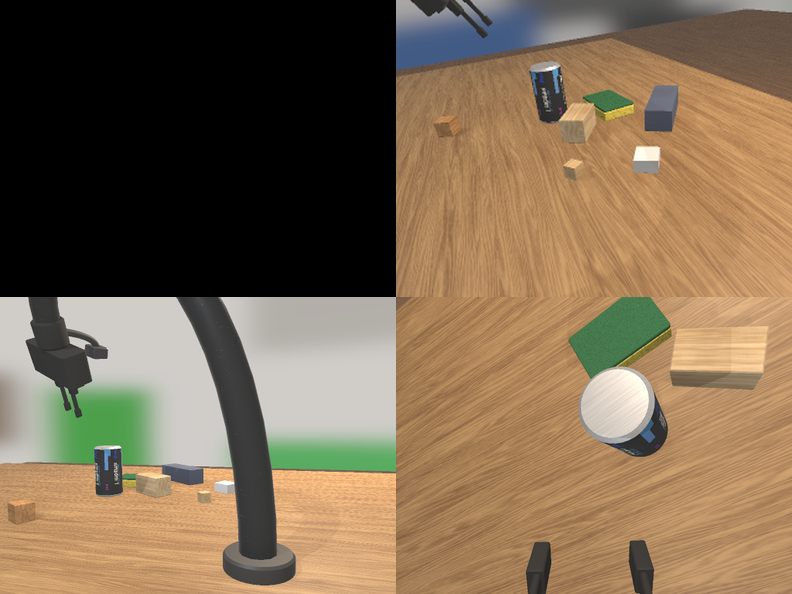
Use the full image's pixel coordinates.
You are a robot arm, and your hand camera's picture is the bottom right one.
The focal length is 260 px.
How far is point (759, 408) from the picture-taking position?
0.28 meters

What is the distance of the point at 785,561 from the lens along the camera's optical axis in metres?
0.26

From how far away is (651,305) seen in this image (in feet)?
1.04

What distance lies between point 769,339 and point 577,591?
1.220 feet

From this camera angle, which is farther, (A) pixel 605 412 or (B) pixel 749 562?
(B) pixel 749 562

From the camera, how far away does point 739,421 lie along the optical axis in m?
0.29

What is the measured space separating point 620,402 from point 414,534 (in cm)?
43.6

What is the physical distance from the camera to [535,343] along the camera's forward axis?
0.41 m

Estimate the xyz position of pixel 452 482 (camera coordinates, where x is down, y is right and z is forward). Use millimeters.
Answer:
(61, -230, 426)

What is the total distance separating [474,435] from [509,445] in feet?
0.24

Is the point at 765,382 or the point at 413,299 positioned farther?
the point at 413,299

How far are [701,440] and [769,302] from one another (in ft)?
0.56

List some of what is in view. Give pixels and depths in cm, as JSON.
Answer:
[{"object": "can", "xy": [623, 412], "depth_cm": 21.1}, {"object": "block", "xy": [719, 357], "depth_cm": 26.2}, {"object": "sponge", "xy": [620, 335], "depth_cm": 32.7}]

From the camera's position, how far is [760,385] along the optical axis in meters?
0.29

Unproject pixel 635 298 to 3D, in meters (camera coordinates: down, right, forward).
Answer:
(-0.183, 0.052, 0.326)

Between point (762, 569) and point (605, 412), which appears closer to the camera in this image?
point (605, 412)

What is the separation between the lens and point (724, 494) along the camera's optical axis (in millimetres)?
286

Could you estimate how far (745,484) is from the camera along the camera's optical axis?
280 mm
